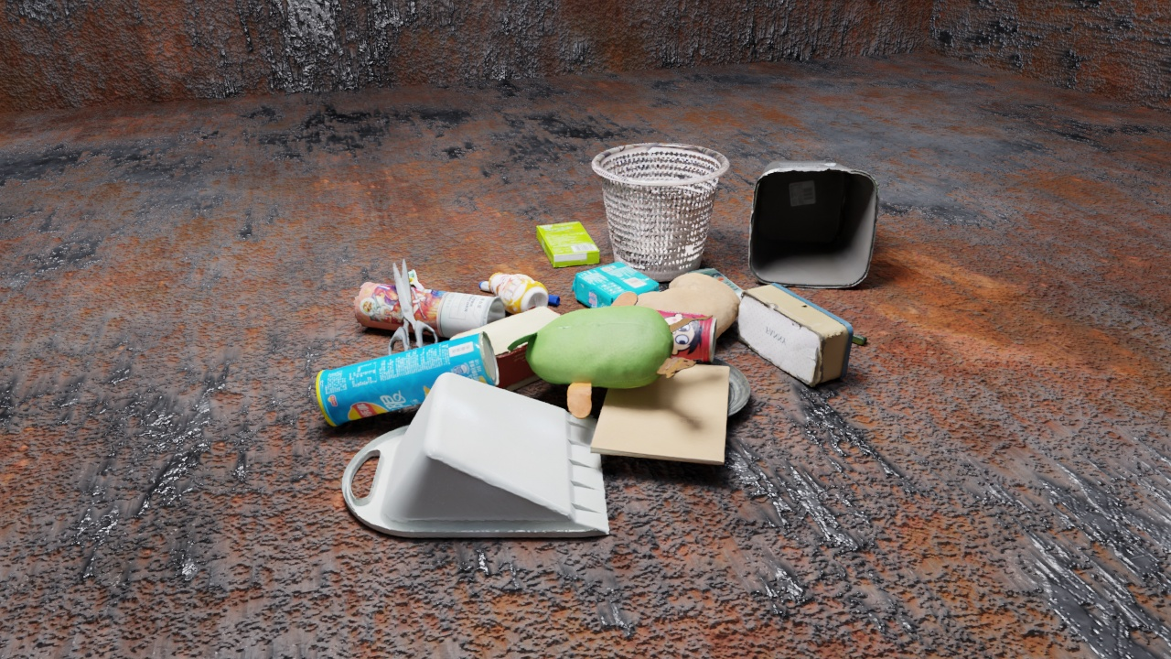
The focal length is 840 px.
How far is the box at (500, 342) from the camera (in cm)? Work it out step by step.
Edges: (451, 338), (543, 306)
True size ~ 13.3 cm
Size in pixels = sqrt((543 - 451)**2 + (338 - 306)**2) = 97 px
Depth = focal length * true size / size in pixels = 840 * 13.3 / 97 = 115.2 cm
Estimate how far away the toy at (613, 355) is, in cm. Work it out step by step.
Edges: (550, 383), (689, 318)
True size ~ 19.1 cm
Size in pixels = sqrt((689 - 550)**2 + (383 - 318)**2) = 153 px
Depth = focal length * true size / size in pixels = 840 * 19.1 / 153 = 104.9 cm
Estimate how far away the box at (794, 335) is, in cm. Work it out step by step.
Edges: (740, 304), (846, 364)
True size ~ 16.8 cm
Size in pixels = sqrt((846 - 740)**2 + (364 - 304)**2) = 122 px
Depth = focal length * true size / size in pixels = 840 * 16.8 / 122 = 115.7 cm
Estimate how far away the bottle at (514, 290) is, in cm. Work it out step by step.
Edges: (489, 289), (548, 292)
True size ~ 9.2 cm
Size in pixels = sqrt((548 - 489)**2 + (292 - 289)**2) = 59 px
Depth = focal length * true size / size in pixels = 840 * 9.2 / 59 = 131.0 cm
